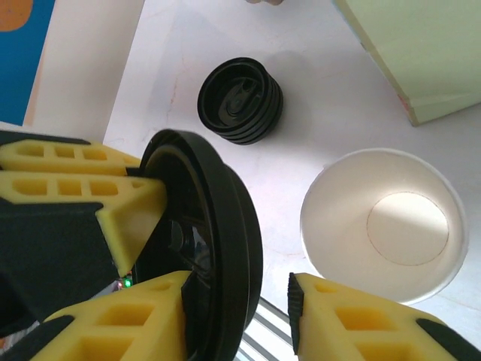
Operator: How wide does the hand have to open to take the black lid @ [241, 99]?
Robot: Roughly 9.7 cm.
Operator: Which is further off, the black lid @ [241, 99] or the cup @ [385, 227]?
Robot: I think the black lid.
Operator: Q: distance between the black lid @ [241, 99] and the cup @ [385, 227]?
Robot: Around 19.8 cm, point to point.
